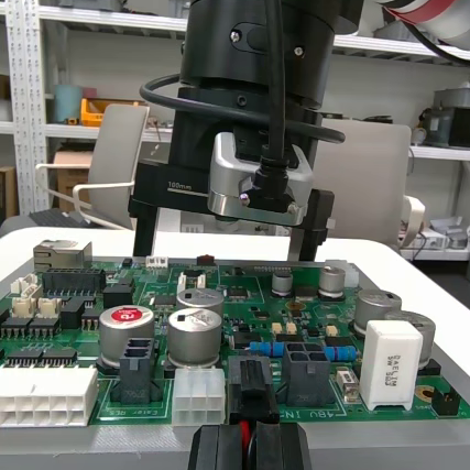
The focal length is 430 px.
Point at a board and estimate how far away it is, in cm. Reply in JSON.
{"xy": [66, 315], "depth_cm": 17.0}
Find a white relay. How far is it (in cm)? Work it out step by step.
Position in the image: (391, 361)
Edge pixels: (385, 407), (395, 320)
Apparent size = √((395 − 385)² + (407 − 320)²) = 88 px
Physical size ≈ 2.6 cm
Depth = focal length × physical size / apparent size = 430 × 2.6 / 88 = 12.7 cm
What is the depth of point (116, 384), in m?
0.134
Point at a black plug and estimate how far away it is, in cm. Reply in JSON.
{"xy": [251, 393], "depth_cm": 11.1}
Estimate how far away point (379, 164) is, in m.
1.714
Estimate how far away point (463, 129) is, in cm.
260.0
